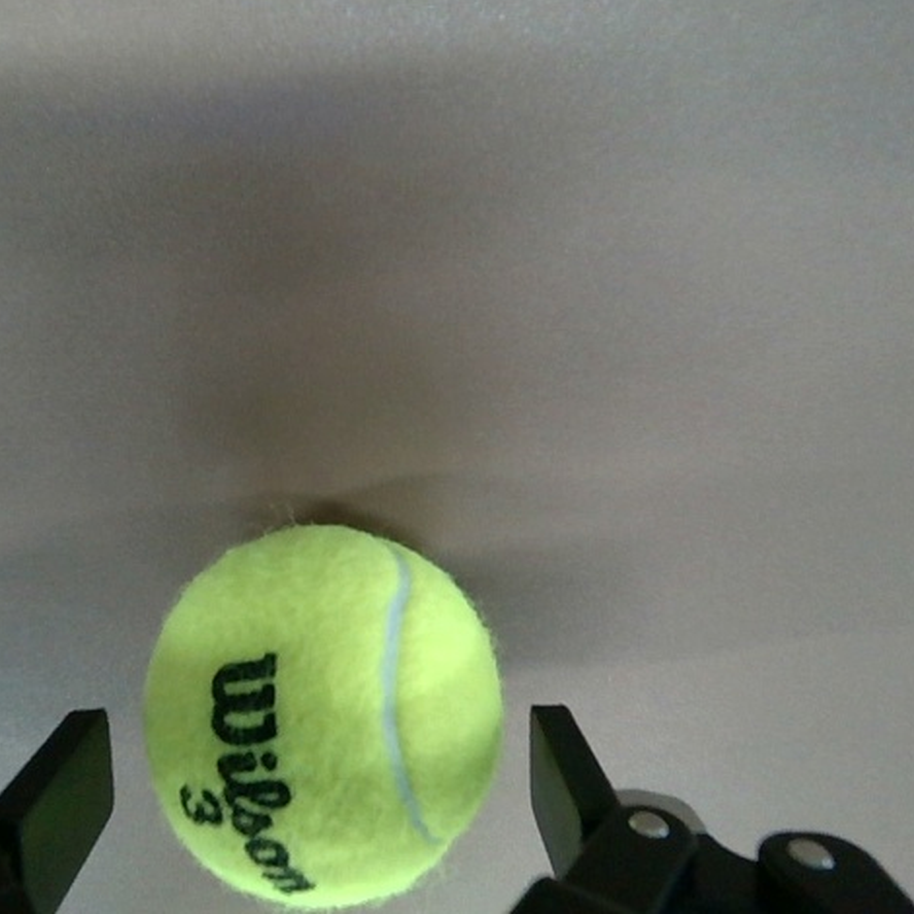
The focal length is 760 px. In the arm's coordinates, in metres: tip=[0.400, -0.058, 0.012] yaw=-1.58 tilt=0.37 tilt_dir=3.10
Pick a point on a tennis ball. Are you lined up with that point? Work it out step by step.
Tennis ball: at (323, 712)
Where the gripper would land: (324, 667)
Offset right in the image ~ 0.004 m
Offset up in the image ~ 0.042 m (measured parallel to the ground, though from here the point appears below the landing spot)
Image right, in the arm's axes = (cos(yaw), sin(yaw)) = (cos(-1.58), sin(-1.58)) = (-0.009, -1.000)
Image up, in the arm's axes = (-sin(yaw), cos(yaw)) = (1.000, -0.009)
Move = offset right * image right + offset up * image up = 0.004 * (-0.009, -1.000) + 0.042 * (1.000, -0.009) = (0.042, -0.004) m
Goal = tip + move = (0.400, -0.058) + (0.042, -0.004) = (0.442, -0.062) m
Distance to move = sqrt(0.042**2 + (-0.004)**2) = 0.042 m
Lined up (within 0.02 m)? 0.042 >= 0.02, so no
